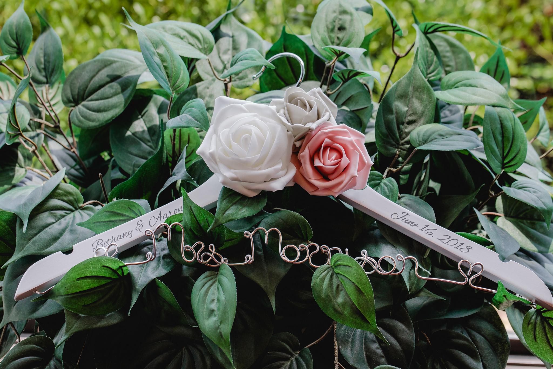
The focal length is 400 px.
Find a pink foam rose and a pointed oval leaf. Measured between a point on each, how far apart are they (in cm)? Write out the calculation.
Pink foam rose: at (332, 160), depth ≈ 29.1 cm
Pointed oval leaf: at (216, 306), depth ≈ 28.7 cm
Gap across the image ≈ 13.3 cm
Depth gap = 29.1 - 28.7 = 0.4 cm
Distance = sqrt(gap across the image^2 + depth gap^2) = sqrt(13.3^2 + 0.4^2) = 13.3 cm
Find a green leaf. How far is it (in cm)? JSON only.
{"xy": [404, 112], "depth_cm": 38.2}
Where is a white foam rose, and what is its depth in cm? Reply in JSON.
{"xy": [248, 147], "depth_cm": 27.8}
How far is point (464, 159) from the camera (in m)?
0.409
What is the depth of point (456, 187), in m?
0.404
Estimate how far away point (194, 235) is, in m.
0.312
